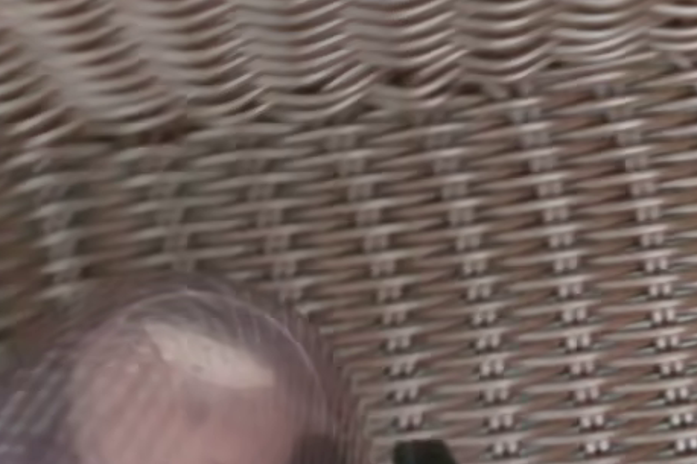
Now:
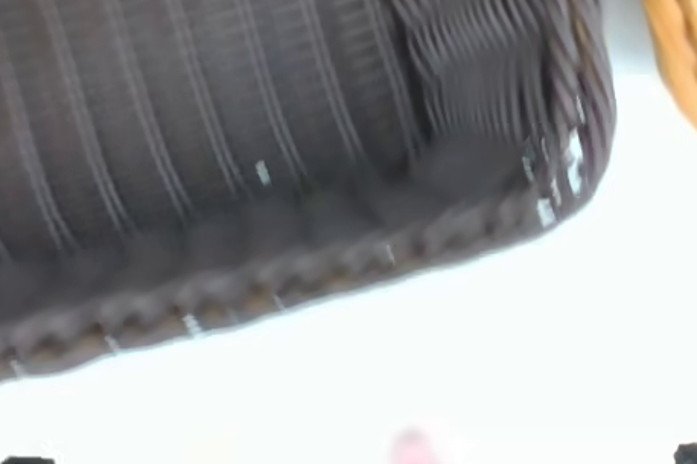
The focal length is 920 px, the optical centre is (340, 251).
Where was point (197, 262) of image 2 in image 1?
out of view
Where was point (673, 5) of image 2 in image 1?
out of view
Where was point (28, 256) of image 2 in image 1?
out of view
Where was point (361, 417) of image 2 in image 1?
out of view
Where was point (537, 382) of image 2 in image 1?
out of view
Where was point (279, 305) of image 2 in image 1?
out of view
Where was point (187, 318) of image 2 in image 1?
out of view
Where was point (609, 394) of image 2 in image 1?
out of view
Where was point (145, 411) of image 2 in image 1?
out of view
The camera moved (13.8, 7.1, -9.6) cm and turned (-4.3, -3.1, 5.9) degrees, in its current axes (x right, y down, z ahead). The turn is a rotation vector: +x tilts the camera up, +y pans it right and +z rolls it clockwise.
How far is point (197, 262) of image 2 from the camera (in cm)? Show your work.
Same point in image 1: out of view, so can't triangulate
Depth by eye ≈ 24.1 cm
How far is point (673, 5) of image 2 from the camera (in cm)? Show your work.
Same point in image 1: out of view, so can't triangulate
Depth by eye ≈ 24.1 cm
